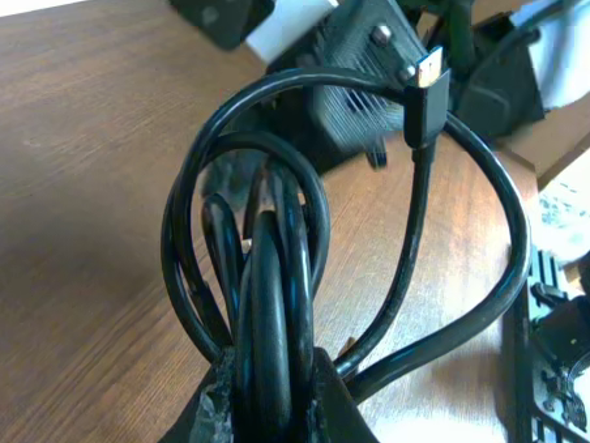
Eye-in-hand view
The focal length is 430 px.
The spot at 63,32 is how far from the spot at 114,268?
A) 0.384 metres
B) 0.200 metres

A)

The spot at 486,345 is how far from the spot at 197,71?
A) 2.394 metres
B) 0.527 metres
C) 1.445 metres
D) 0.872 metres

B)

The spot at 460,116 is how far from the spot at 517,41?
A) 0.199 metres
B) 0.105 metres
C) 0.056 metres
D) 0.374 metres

C)

